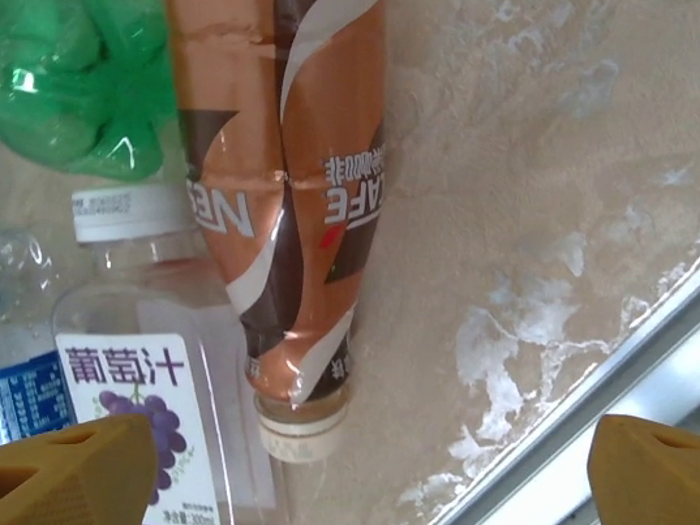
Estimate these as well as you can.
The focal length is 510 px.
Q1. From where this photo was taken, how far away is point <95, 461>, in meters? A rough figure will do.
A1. 0.08

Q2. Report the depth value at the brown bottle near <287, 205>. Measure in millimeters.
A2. 131

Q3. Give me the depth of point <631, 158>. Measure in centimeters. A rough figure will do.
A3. 15

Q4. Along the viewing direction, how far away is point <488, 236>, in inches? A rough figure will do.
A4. 7

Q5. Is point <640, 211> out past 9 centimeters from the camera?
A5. yes

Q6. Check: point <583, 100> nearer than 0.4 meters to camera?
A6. yes

